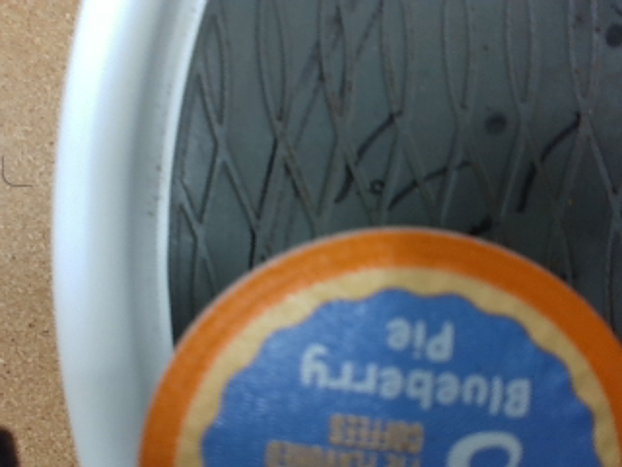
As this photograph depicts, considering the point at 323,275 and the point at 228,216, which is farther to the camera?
the point at 228,216

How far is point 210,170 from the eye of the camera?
3.92 inches

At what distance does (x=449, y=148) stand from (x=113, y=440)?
0.07 m

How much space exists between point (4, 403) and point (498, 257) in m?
0.30

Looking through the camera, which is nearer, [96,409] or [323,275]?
[323,275]

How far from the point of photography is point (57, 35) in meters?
0.27

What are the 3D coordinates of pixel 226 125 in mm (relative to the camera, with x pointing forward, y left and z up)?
(99, 16, 18)

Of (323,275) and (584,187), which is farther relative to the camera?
(584,187)

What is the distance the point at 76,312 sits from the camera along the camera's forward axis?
0.09m

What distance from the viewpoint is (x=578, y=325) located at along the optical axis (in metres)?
0.06

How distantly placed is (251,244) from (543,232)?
0.05 metres

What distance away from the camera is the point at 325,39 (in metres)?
0.10

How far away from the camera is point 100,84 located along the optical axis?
0.09 m

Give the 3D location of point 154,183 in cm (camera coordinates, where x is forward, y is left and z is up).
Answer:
(9.8, 2.7, 0.8)

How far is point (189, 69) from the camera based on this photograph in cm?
9.7

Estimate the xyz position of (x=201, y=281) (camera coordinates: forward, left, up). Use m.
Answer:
(0.102, 0.020, -0.008)

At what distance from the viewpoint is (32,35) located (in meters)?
0.27

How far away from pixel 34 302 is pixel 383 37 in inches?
9.74

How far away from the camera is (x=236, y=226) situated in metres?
0.10

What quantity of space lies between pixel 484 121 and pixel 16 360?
0.27m
